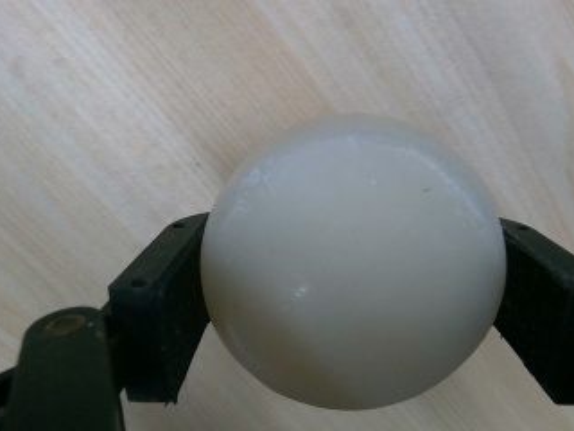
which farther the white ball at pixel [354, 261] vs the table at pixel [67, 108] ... the table
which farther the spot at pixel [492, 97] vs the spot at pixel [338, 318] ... the spot at pixel [492, 97]
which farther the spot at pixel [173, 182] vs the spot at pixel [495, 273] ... the spot at pixel [173, 182]
